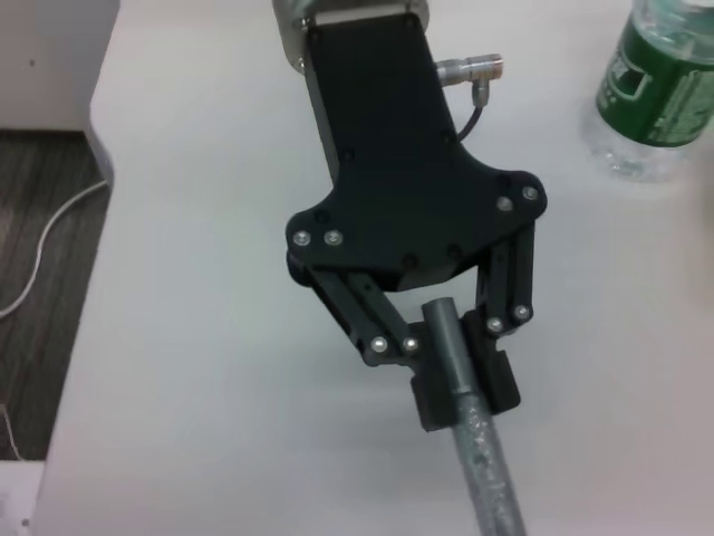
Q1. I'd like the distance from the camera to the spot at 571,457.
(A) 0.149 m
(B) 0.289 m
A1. B

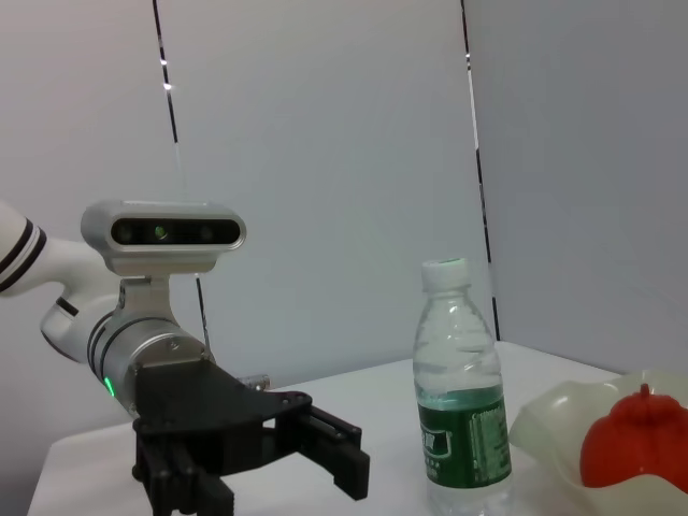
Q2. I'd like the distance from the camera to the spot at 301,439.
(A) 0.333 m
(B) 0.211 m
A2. A

